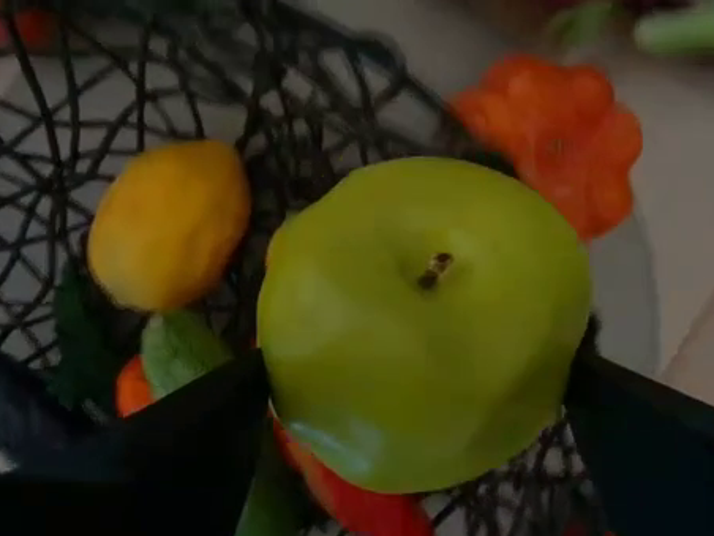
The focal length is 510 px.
> i need to know: does the lemon go farther from the camera or closer to the camera when it's moved to the green apple?
a. farther
b. closer
b.
> In this view, are the fingertips located to the left of the lemon?
a. Yes
b. No
b.
> I need the green apple at the lemon. Do I move it left or right in the picture?
a. right
b. left
b.
